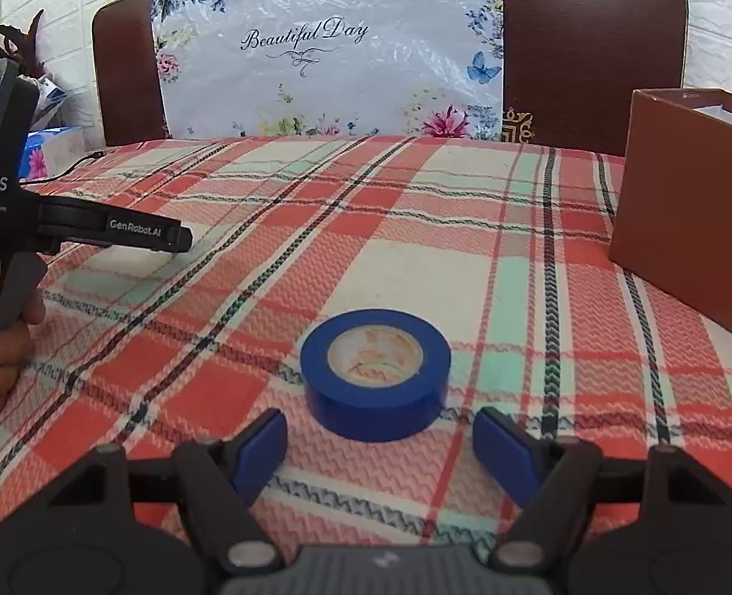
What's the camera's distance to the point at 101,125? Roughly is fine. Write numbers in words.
Sixty-five centimetres.
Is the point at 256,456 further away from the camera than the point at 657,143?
Nope.
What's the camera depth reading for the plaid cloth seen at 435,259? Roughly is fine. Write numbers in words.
Twenty-five centimetres.
